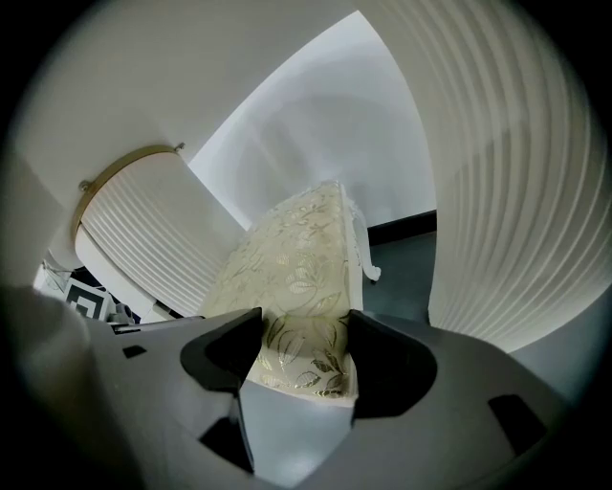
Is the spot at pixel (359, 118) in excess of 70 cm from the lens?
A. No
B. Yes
A
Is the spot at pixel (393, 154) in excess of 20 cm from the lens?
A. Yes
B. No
A
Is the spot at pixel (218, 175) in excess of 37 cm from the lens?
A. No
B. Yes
B
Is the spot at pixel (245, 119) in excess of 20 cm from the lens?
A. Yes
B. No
A
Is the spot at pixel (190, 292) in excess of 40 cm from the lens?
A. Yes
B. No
B
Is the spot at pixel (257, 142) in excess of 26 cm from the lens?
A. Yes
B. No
A
